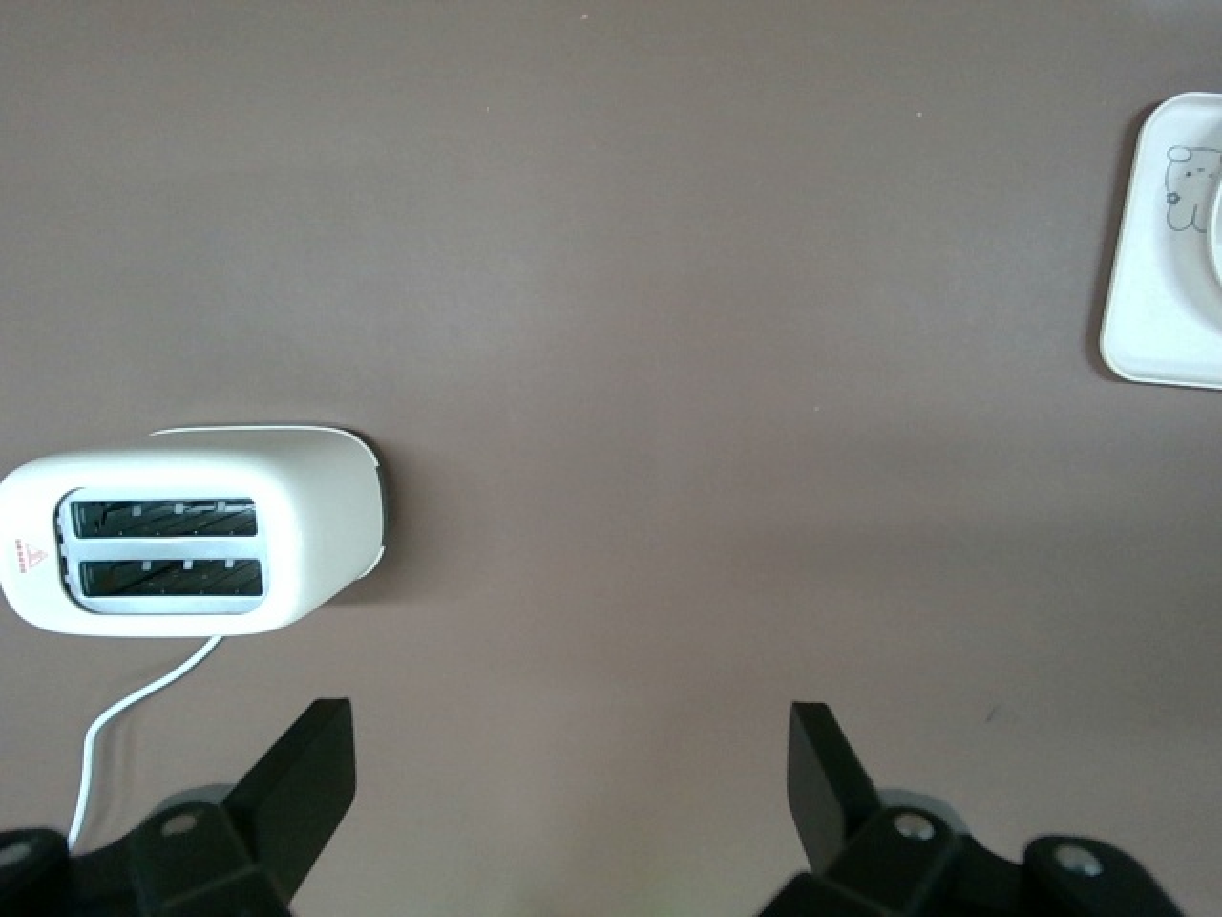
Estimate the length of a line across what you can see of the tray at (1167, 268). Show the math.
Real size ≈ 21.6 cm
Edges: (1159, 106), (1159, 384)
Size in the image = 384 − 106 = 278 px
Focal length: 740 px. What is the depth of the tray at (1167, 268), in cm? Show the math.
Distance from the camera = focal length × real size / size in the image = 740 × 21.6 / 278 = 57.5 cm
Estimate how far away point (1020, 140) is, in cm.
58.3
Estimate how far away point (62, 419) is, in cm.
64.7
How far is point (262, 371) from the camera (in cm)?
63.4
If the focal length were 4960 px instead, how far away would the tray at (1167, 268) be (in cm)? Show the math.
Distance from the camera = focal length × real size / size in the image = 4960 × 21.6 / 278 = 385.4 cm
